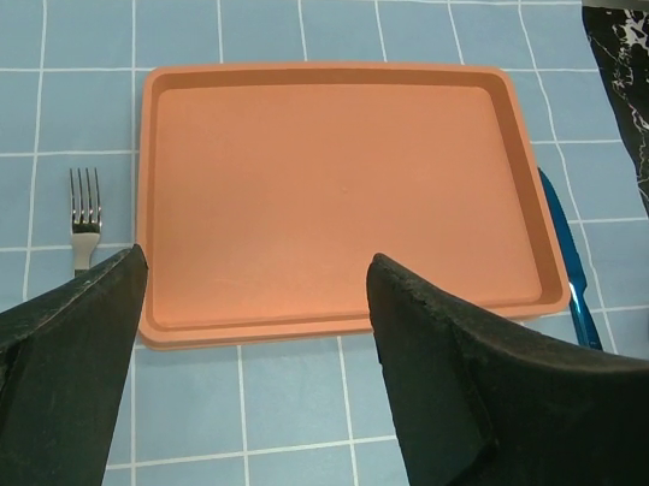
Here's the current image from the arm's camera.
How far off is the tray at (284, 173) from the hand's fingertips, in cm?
25.9 cm
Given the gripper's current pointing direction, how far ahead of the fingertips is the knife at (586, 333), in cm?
9.4 cm
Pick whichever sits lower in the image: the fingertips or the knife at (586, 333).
the knife at (586, 333)
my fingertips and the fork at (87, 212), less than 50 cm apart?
yes
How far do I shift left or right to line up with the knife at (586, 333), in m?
right by 0.284 m
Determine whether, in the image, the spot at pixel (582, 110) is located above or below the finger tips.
above
